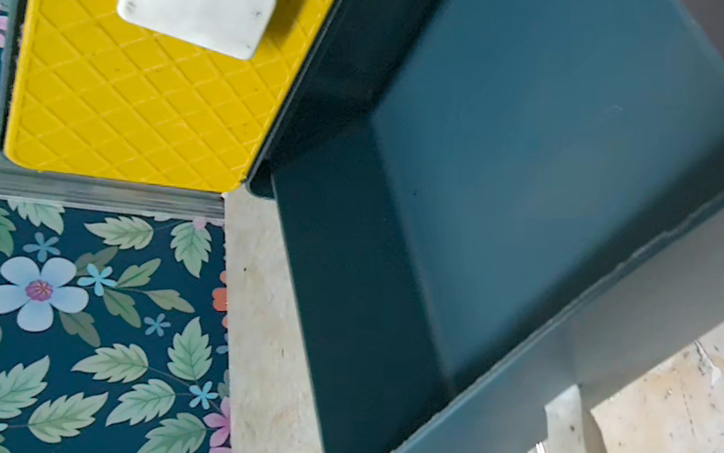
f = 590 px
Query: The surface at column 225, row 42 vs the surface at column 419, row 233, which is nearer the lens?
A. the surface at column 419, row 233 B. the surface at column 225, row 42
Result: B
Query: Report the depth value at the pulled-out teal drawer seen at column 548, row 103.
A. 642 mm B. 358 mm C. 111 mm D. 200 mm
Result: D
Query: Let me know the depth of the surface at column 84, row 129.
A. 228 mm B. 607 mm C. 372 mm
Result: A
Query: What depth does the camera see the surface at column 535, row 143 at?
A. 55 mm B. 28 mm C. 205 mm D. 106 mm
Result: C
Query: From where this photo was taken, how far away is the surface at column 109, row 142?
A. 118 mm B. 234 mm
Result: B
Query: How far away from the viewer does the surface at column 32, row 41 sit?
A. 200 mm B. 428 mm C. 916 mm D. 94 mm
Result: A
